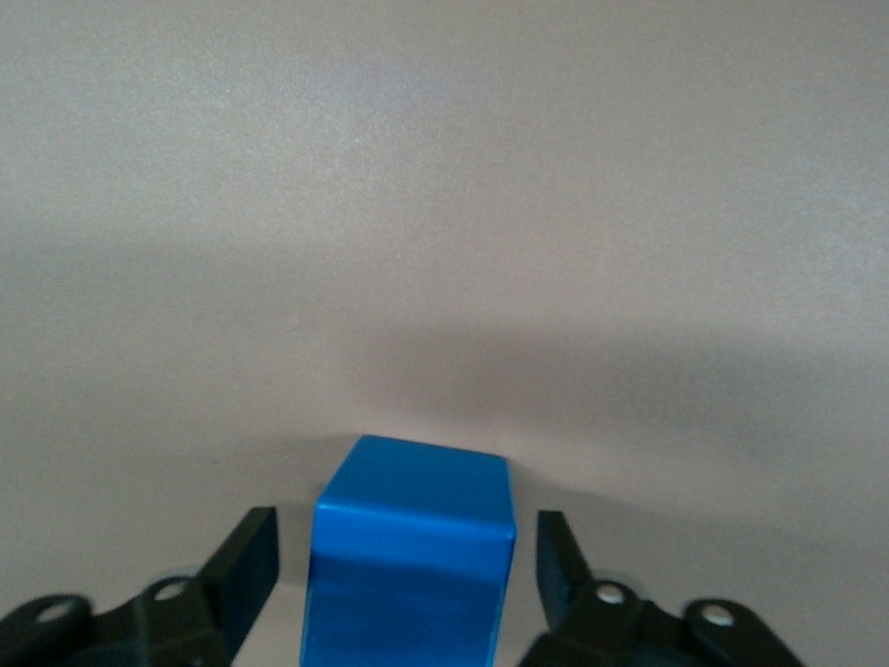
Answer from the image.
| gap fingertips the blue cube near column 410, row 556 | 1.3 in. |
